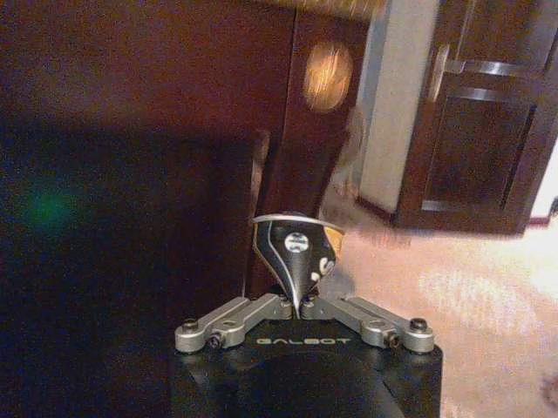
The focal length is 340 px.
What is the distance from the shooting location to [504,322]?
120.6 cm

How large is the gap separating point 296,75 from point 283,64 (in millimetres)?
14

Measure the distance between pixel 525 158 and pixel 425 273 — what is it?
1.092 meters

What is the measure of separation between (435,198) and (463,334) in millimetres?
1048

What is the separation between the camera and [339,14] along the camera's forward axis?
0.283 m

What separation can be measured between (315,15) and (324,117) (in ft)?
0.276

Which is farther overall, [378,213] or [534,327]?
[378,213]

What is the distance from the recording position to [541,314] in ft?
4.215

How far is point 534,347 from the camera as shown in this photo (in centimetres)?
109.9

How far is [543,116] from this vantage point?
1887 millimetres

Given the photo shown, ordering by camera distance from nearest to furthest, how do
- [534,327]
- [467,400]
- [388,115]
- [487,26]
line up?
[467,400] < [534,327] < [487,26] < [388,115]

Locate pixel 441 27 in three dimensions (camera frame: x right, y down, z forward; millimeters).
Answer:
(836, -927, 1707)

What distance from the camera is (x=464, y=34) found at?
1712 mm

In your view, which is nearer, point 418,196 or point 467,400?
point 467,400

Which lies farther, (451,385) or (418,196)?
(418,196)

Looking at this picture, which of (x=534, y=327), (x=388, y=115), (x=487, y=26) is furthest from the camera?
(x=388, y=115)

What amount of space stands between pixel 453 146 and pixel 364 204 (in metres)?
0.655

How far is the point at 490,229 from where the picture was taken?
2.085 m

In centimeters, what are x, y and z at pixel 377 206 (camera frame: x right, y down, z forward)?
(65.3, -2.5, 218.0)

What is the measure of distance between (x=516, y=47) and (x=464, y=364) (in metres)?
1.658

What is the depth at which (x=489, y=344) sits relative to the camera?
1.086 metres

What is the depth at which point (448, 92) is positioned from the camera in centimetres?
179.6

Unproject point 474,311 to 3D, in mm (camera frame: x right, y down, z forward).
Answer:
(738, 374, 1256)
